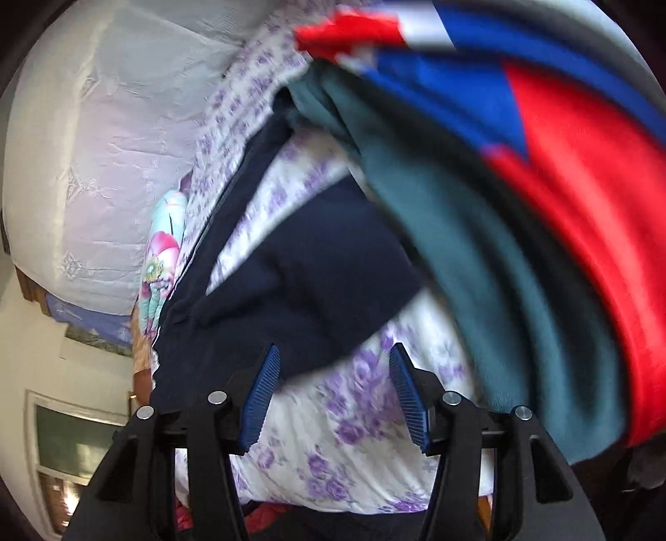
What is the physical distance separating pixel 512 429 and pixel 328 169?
0.222 metres

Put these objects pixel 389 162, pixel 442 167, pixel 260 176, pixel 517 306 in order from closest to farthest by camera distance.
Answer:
pixel 517 306 → pixel 442 167 → pixel 389 162 → pixel 260 176

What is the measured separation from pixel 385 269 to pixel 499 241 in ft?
0.214

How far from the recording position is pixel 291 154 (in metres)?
0.282

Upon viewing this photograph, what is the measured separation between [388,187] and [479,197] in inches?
2.11

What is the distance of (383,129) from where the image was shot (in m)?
0.135

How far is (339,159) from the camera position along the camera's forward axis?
0.666 ft

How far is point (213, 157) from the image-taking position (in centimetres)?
65.6

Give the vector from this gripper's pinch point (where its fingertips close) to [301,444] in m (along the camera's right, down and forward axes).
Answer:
(-0.025, 0.080, 0.028)

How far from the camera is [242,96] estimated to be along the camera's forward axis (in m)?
0.520

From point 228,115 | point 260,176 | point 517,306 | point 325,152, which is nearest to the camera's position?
point 517,306

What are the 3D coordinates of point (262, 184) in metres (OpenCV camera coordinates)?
(-0.098, -0.137, 0.325)

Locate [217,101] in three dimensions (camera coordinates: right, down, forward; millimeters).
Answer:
(-345, -536, 553)

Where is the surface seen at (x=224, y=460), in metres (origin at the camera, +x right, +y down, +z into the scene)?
(-0.029, 0.046, 0.051)

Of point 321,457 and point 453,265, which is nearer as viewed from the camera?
point 453,265

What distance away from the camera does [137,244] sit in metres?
0.917

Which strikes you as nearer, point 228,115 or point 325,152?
point 325,152

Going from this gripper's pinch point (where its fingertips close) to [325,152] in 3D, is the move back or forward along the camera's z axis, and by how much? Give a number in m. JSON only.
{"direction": "forward", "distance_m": 0.093}

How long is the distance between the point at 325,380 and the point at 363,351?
3.6 cm

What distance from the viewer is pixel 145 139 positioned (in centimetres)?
60.3

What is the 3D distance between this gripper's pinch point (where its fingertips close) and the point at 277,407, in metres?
0.097

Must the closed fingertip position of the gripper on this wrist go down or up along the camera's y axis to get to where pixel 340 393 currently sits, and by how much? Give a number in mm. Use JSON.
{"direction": "down", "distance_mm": 31}

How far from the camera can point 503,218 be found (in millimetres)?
84

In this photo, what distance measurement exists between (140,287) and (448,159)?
878 millimetres

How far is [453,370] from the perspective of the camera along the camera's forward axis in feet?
0.335

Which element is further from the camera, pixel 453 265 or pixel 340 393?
pixel 340 393

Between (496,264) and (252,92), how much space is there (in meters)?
0.699
